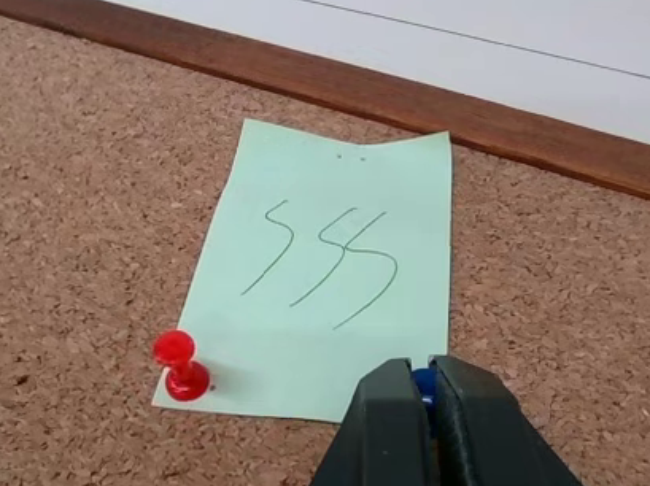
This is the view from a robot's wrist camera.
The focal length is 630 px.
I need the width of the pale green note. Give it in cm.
5.1 centimeters

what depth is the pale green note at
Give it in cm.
12.4 centimeters

